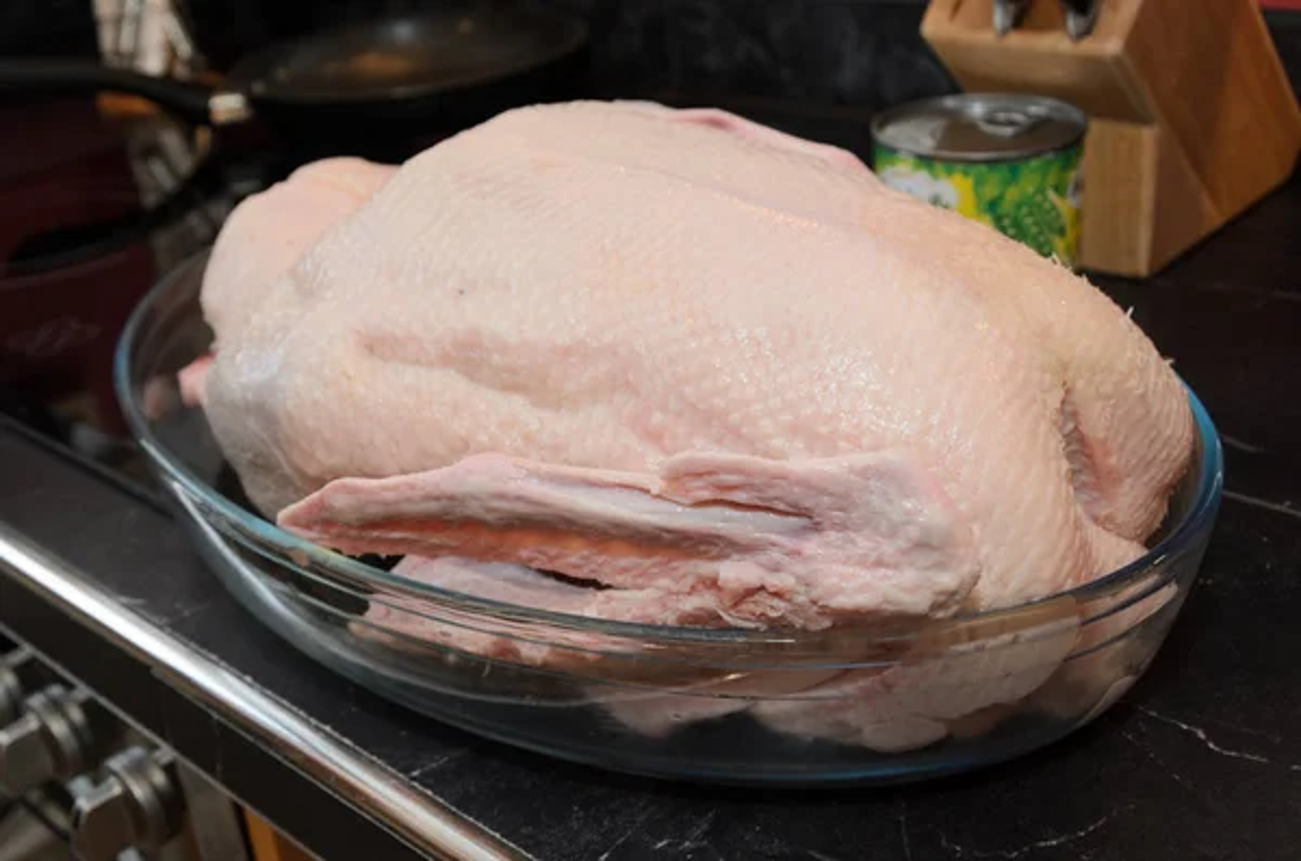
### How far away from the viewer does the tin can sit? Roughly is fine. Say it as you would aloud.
ninety-one centimetres

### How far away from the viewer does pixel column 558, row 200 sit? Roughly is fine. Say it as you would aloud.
sixty-nine centimetres

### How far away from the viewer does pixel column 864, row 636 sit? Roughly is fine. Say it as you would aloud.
fifty-nine centimetres

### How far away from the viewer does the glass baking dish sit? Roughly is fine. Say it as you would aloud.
sixty-two centimetres

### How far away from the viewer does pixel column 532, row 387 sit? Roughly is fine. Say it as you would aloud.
sixty-six centimetres

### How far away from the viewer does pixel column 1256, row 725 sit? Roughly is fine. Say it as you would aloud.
sixty-six centimetres

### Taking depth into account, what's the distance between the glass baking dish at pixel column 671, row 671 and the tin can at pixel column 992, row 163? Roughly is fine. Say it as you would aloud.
thirty-seven centimetres

